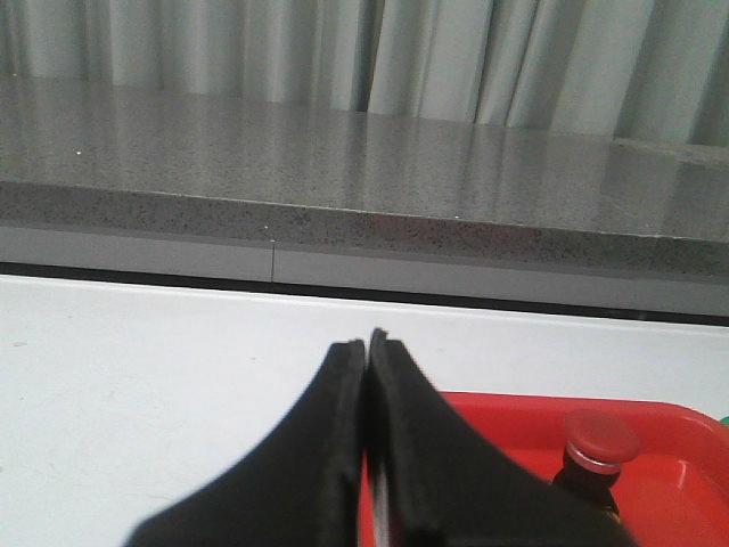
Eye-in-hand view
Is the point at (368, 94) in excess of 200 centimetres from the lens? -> nope
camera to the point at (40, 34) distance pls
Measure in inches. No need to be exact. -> 40
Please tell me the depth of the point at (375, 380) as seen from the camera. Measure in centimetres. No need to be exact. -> 10
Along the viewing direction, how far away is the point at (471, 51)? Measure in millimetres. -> 1019
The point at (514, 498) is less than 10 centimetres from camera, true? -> yep
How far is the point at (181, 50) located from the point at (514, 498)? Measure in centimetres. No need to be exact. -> 110
